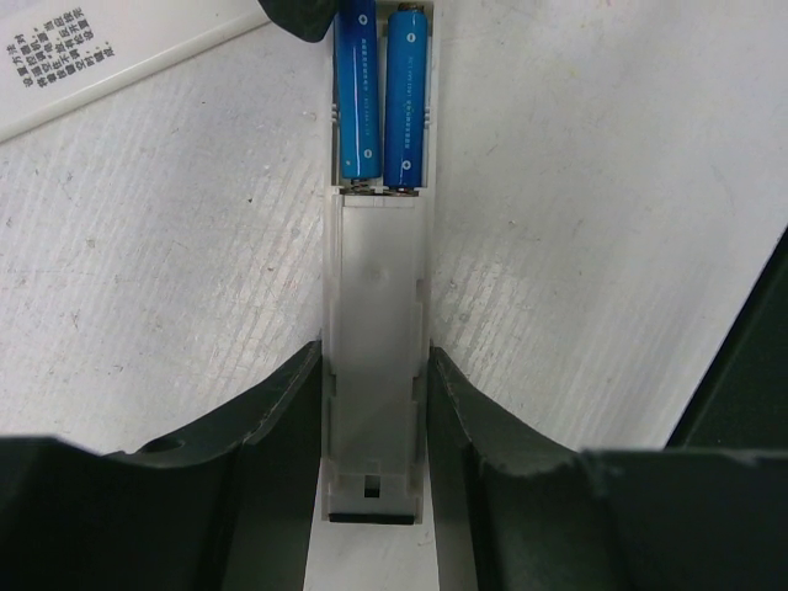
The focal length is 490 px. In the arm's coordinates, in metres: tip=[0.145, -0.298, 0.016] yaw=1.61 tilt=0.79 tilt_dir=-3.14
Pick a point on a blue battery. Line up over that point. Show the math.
Blue battery: at (406, 56)
Where the gripper would land: (375, 356)
Offset right in the image: about 0.008 m
Offset up in the image: about 0.080 m
Image right, in the arm's axes = (cos(yaw), sin(yaw)) = (cos(1.61), sin(1.61)) = (-0.039, 0.999)
Image up, in the arm's axes = (-sin(yaw), cos(yaw)) = (-0.999, -0.039)
Move = offset right * image right + offset up * image up = 0.008 * (-0.039, 0.999) + 0.080 * (-0.999, -0.039) = (-0.080, 0.005) m
Goal = tip + move = (0.145, -0.298) + (-0.080, 0.005) = (0.065, -0.293) m
Distance to move = sqrt((-0.080)^2 + 0.005^2) = 0.080 m
Lined up before moving (within 0.02 m)? 0.080 >= 0.02, so no
